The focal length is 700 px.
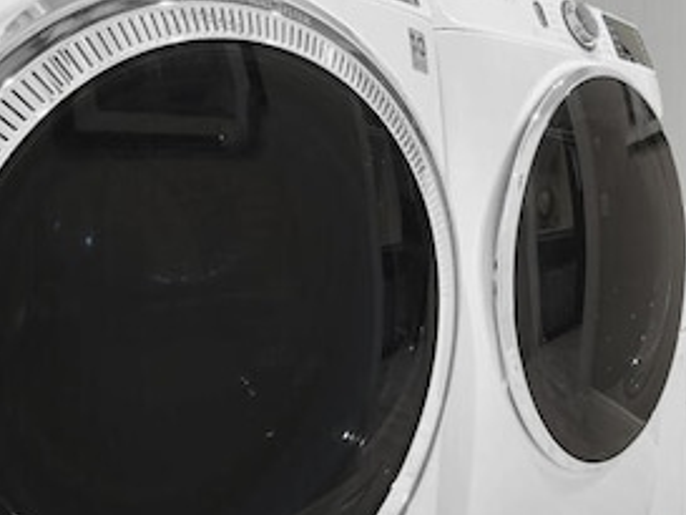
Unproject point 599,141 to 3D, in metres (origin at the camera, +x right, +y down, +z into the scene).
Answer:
(0.34, -0.15, 0.87)

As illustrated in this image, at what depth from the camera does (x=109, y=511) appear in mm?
535

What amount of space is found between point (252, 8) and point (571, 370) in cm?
58

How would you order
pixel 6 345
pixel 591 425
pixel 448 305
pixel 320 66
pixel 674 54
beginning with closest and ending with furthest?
1. pixel 6 345
2. pixel 320 66
3. pixel 448 305
4. pixel 591 425
5. pixel 674 54

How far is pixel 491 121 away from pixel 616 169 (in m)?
0.25

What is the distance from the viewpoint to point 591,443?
88 cm

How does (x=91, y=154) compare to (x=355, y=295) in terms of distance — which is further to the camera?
(x=355, y=295)

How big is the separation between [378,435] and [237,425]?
14cm

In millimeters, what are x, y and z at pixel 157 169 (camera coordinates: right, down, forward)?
(-120, -64, 519)

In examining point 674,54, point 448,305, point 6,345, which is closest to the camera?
point 6,345

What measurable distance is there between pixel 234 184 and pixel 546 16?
53cm

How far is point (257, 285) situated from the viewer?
1.90 feet

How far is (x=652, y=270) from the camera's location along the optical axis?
37.8 inches

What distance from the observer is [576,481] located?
34.4 inches

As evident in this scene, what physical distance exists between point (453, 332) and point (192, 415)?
26 cm

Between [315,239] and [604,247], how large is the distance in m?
0.45

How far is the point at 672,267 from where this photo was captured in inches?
40.1

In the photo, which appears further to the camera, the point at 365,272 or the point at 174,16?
the point at 365,272

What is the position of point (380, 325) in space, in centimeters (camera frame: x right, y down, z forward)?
(4, 6, 65)

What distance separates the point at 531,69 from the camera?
2.58 ft

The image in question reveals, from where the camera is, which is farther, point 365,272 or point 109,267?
point 365,272

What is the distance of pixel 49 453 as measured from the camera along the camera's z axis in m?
0.51

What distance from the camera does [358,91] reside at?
0.60 metres
